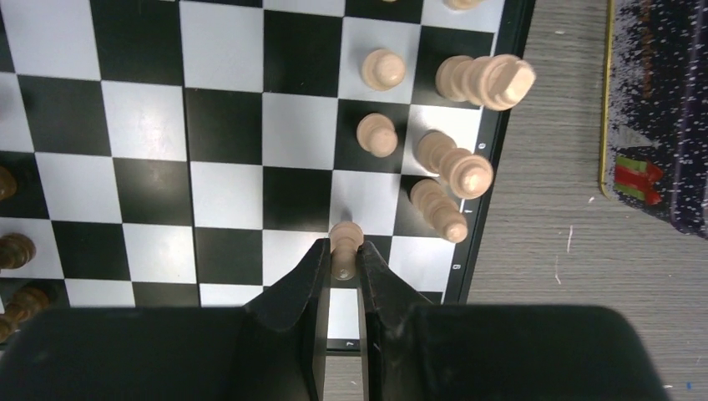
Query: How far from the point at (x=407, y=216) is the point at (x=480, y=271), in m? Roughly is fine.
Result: 0.07 metres
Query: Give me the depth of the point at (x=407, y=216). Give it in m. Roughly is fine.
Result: 0.18 metres
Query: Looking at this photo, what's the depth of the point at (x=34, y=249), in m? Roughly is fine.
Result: 0.17 metres
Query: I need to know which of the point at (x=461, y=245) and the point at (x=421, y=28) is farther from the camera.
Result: the point at (x=461, y=245)
